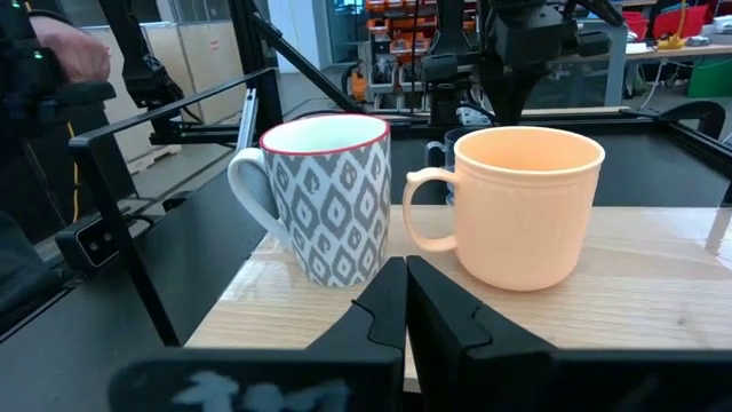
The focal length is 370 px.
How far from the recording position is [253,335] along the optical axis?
0.751ft

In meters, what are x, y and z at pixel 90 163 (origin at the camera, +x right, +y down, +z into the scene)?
(-0.122, -0.020, 0.162)

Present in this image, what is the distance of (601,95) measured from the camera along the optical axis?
1221mm

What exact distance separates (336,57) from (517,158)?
514.2cm

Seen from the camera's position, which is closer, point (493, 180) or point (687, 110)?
point (493, 180)

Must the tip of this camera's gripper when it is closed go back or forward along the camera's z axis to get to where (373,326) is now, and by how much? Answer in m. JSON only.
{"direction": "back", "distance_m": 0.045}

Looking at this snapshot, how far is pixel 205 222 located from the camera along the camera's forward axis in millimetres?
455

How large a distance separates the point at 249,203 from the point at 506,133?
7.33 inches

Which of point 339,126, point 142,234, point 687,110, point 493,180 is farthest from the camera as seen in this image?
point 687,110

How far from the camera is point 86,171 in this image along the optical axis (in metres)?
0.163

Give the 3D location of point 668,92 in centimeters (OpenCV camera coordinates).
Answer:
(289.9, -110.9, 352.6)

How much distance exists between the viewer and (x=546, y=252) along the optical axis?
22.0cm

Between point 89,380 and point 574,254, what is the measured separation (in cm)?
34.1

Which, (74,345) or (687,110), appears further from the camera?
(687,110)

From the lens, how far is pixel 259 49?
2.248 ft

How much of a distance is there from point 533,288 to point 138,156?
11.016 feet

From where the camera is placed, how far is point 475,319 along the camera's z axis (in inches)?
2.61

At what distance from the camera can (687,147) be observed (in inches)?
21.01

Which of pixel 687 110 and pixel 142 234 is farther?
pixel 687 110

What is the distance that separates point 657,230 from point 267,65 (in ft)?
2.157

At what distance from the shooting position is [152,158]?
3.084m

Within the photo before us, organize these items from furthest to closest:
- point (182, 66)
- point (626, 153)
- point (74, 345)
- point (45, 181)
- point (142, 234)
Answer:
point (182, 66) → point (45, 181) → point (626, 153) → point (142, 234) → point (74, 345)

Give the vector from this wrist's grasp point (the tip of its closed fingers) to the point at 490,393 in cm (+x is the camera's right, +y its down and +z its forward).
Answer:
(0.6, 0.6, -6.0)

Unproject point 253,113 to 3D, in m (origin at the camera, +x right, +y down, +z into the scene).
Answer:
(-0.216, -0.178, 0.702)

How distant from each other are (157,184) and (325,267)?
2995 millimetres

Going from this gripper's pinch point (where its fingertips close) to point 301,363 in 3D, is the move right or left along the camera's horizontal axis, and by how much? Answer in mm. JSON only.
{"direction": "left", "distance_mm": 17}

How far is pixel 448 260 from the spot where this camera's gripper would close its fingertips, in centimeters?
17.5
